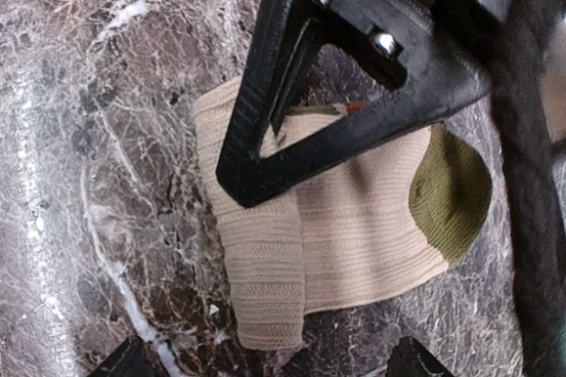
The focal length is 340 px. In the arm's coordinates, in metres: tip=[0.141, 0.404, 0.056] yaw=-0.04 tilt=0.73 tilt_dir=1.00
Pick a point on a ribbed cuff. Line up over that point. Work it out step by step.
Ribbed cuff: at (266, 269)
Where the gripper would land: (237, 324)
Error right in the image ~ 0.008 m
Error up in the image ~ 0.018 m
Image right, in the arm's axes = (cos(yaw), sin(yaw)) = (cos(-0.04), sin(-0.04)) = (0.999, -0.040)
Image up, in the arm's axes = (-sin(yaw), cos(yaw)) = (0.040, 0.999)
Move = error right * image right + error up * image up = 0.008 * (0.999, -0.040) + 0.018 * (0.040, 0.999) = (0.009, 0.018) m
Goal = tip + move = (0.141, 0.404) + (0.009, 0.018) = (0.150, 0.422) m
Distance to move = sqrt(0.009**2 + 0.018**2) = 0.02012 m
Lined up before the move (within 0.02 m)? 0.02012 >= 0.02, so no
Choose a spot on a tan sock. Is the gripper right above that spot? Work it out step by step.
Tan sock: at (354, 230)
Where the gripper would land: (237, 324)
Error right in the image ~ 0.051 m
Error up in the image ~ 0.030 m
Image right, in the arm's axes = (cos(yaw), sin(yaw)) = (cos(-0.04), sin(-0.04)) = (0.999, -0.040)
Image up, in the arm's axes = (-sin(yaw), cos(yaw)) = (0.040, 0.999)
Move = error right * image right + error up * image up = 0.051 * (0.999, -0.040) + 0.030 * (0.040, 0.999) = (0.052, 0.028) m
Goal = tip + move = (0.141, 0.404) + (0.052, 0.028) = (0.193, 0.432) m
Distance to move = sqrt(0.052**2 + 0.028**2) = 0.059 m
Lined up (within 0.02 m)? 0.059 >= 0.02, so no
